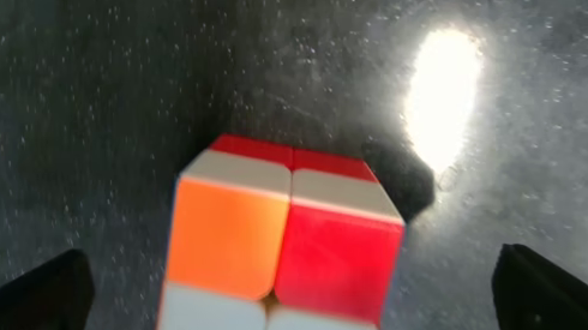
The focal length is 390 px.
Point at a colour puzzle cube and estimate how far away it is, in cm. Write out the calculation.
Location: (287, 222)
Edges: (170, 240), (392, 271)
Size in pixels = √((392 - 170)² + (271 - 240)²) = 224 px
Actual size ≈ 4.9 cm
Distance = focal length · actual size / size in pixels = 390 · 4.9 / 224 = 8.5 cm
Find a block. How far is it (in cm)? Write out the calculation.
Location: (232, 196)
Edges: (174, 213), (282, 235)
Size in pixels = √((282 - 174)² + (235 - 213)²) = 110 px
Actual size ≈ 2.4 cm
Distance = focal length · actual size / size in pixels = 390 · 2.4 / 110 = 8.5 cm
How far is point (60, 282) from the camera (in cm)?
8.1
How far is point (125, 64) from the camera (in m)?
0.14
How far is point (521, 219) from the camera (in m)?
0.13
